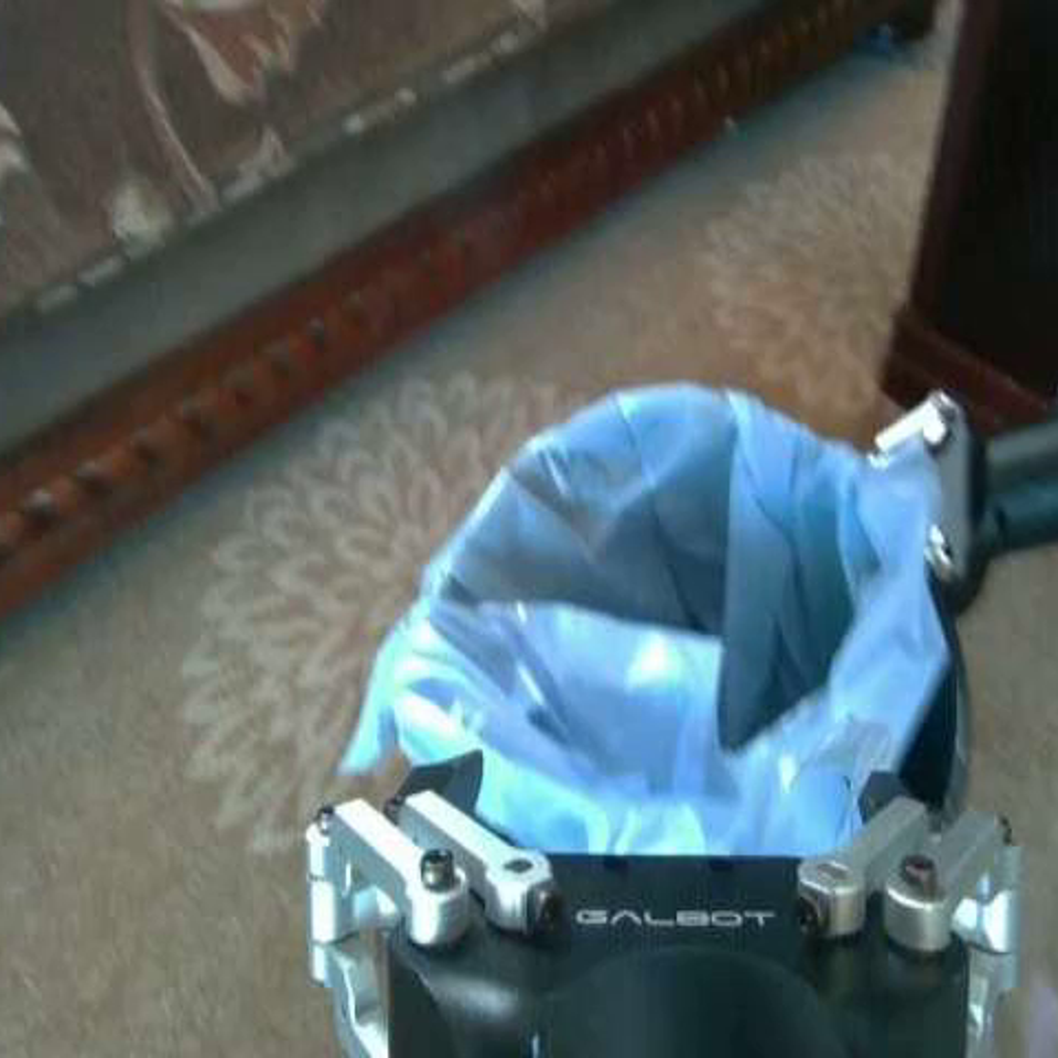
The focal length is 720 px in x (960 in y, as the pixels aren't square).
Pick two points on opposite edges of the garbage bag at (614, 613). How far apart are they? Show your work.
Actual size ≈ 20.8 cm
Edges: (439, 554), (921, 717)
Size in the image = sqrt((921 - 439)^2 + (717 - 554)^2) = 509 px
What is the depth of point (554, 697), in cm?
30.5
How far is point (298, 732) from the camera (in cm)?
58.6
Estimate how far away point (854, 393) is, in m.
0.755
